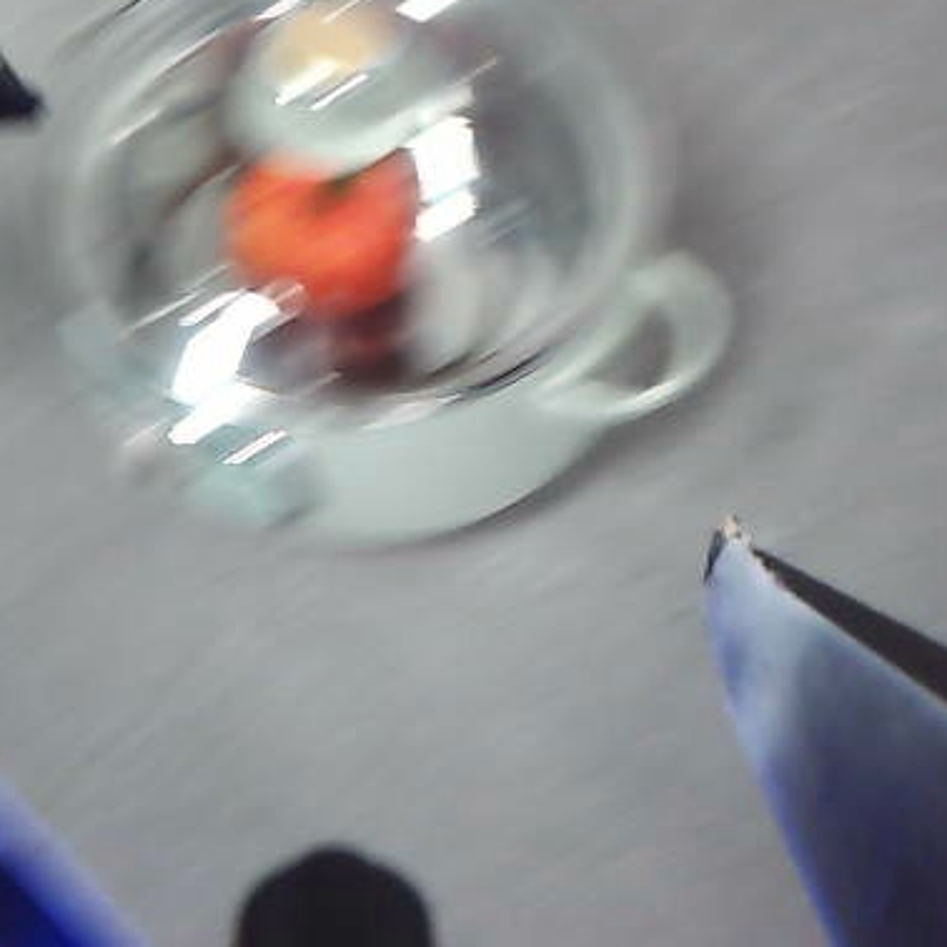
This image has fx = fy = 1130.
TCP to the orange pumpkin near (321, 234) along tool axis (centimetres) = 33.4
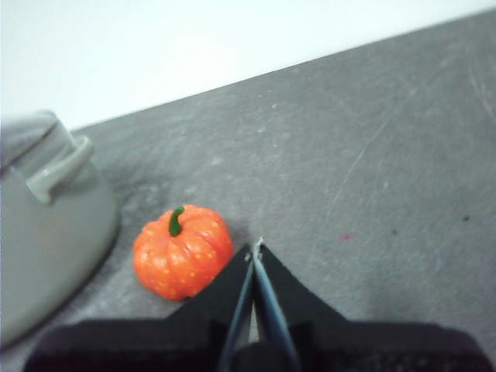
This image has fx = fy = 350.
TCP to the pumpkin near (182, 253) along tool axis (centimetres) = 11.3
